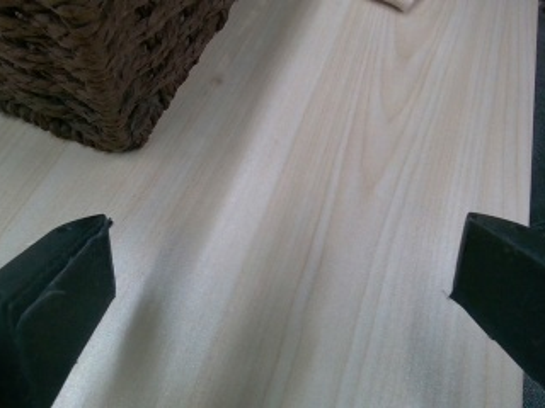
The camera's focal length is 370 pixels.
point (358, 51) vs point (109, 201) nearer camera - Point (109, 201)
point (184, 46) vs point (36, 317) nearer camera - Point (36, 317)
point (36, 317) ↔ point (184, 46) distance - 126 mm
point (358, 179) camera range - 160 mm
